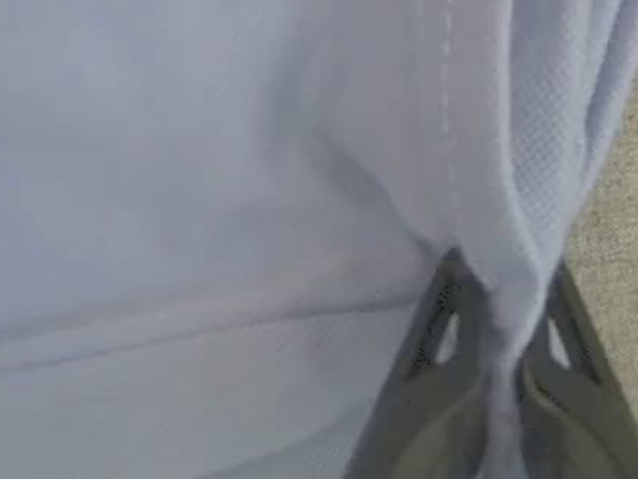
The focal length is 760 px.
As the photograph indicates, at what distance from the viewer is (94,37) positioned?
130mm

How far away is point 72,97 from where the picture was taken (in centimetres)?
13.0

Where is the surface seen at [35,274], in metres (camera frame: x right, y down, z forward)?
(-0.047, 0.006, 0.141)

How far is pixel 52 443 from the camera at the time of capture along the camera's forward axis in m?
0.14

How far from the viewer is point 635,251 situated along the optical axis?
0.500ft

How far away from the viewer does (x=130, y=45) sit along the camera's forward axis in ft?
0.43

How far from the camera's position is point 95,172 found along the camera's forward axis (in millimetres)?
133

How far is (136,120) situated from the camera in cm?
12.9

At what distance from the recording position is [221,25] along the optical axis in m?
0.13

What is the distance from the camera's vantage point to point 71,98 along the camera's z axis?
0.13 meters
